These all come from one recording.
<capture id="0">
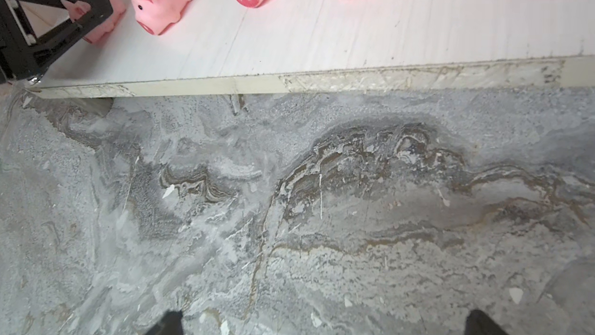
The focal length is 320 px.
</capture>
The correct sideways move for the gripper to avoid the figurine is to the right.
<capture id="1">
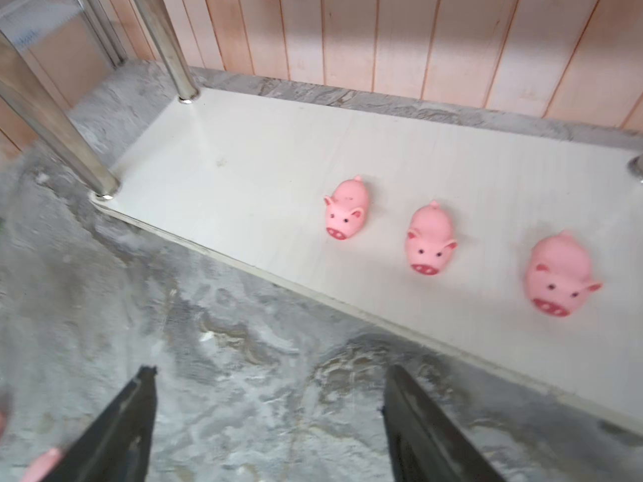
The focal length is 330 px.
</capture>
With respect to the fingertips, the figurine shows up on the left side of the frame.
